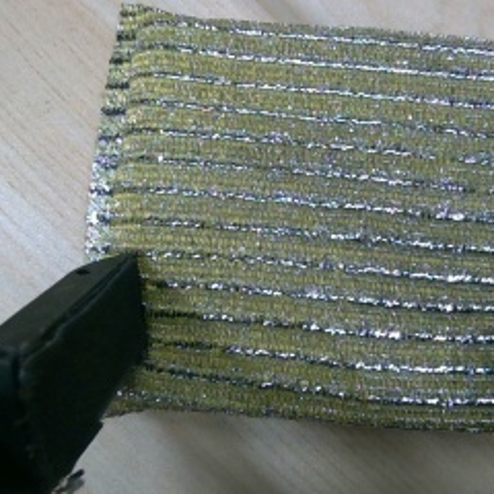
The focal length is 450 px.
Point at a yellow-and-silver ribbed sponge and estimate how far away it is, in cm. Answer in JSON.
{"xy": [361, 180], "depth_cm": 8.8}
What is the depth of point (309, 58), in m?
0.099
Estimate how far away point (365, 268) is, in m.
0.085
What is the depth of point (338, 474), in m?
0.102
